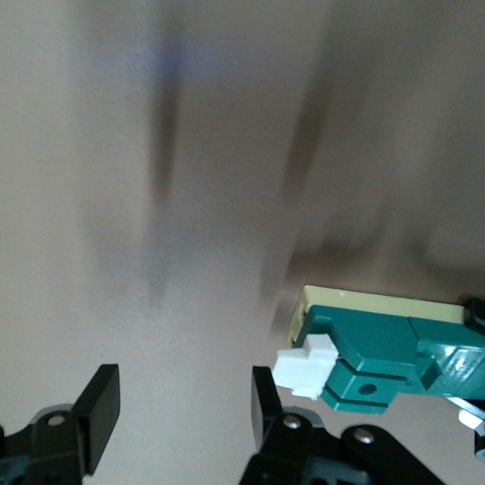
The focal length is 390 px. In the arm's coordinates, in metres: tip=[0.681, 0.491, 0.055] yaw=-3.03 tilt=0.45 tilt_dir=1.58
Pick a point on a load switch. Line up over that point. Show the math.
Load switch: at (403, 354)
Going straight down, the gripper lands at: (197, 295)
Gap right in the image ≈ 0.098 m
Gap up in the image ≈ -0.003 m
Image right, in the arm's axes = (cos(yaw), sin(yaw)) = (cos(-3.03), sin(-3.03)) = (-0.994, -0.111)
Image up, in the arm's axes = (-sin(yaw), cos(yaw)) = (0.111, -0.994)
Move = gap right · image right + gap up · image up = 0.098 · (-0.994, -0.111) + (-0.003) · (0.111, -0.994) = (-0.098, -0.008) m
Target = tip + move = (0.681, 0.491) + (-0.098, -0.008) = (0.583, 0.483) m
Distance to move = √((-0.098)² + (-0.008)²) = 0.098 m
Lined up before moving (within 0.02 m)? 0.098 ≥ 0.02, so no
